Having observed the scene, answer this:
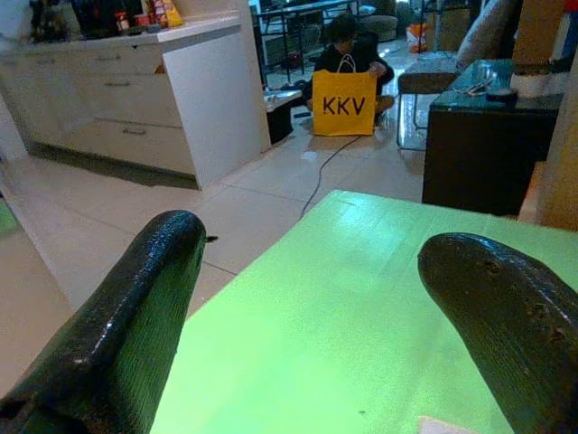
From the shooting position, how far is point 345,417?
27.6 centimetres

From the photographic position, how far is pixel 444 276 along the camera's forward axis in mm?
94

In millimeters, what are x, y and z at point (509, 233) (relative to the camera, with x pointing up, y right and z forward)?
(-26, 270, 446)

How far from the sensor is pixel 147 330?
0.068m

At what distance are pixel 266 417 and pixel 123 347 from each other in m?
0.260

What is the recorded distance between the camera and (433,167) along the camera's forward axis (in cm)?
89.0

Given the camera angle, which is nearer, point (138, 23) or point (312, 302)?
point (312, 302)

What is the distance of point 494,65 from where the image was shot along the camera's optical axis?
1.004 meters

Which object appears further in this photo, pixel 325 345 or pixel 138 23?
pixel 138 23

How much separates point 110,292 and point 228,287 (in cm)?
36.4

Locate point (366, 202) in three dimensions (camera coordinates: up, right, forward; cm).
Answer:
(1.6, 11.4, 54.4)

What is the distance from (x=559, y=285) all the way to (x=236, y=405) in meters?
0.282

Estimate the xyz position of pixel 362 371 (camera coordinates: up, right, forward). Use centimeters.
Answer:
(-13.4, 6.2, 30.8)

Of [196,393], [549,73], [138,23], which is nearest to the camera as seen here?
[196,393]

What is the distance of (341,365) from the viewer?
316mm

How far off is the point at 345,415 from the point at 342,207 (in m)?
0.311

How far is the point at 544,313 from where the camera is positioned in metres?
0.065

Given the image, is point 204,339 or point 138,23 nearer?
point 204,339

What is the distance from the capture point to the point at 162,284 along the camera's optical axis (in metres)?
0.075

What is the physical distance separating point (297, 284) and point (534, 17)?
0.980 metres

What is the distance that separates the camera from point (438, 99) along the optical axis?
0.869m

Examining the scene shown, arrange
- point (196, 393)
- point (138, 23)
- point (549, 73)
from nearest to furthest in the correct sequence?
point (196, 393) → point (549, 73) → point (138, 23)

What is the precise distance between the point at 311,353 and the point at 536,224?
0.377 metres
